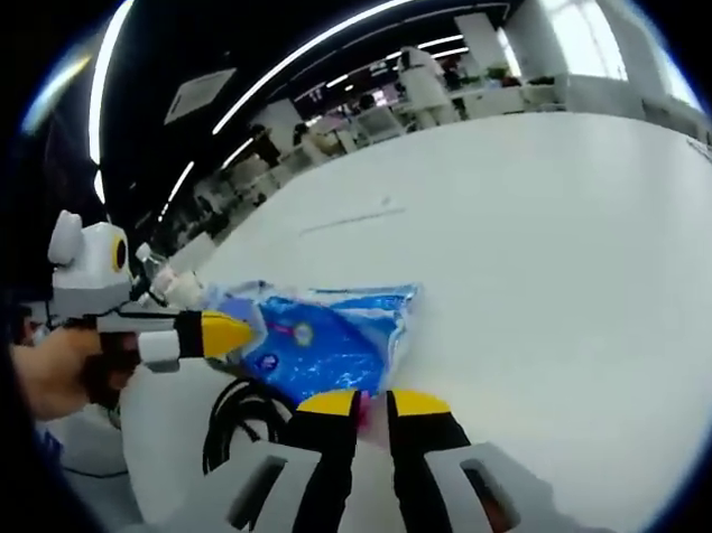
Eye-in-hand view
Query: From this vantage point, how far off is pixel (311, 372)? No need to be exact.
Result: about 15 cm
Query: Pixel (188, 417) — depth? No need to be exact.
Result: about 18 cm
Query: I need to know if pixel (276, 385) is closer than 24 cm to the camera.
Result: yes
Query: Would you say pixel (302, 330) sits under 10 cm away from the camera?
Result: no
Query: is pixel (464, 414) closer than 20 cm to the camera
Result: yes
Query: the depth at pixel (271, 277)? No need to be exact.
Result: about 33 cm
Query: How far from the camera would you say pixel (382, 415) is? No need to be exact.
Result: about 12 cm
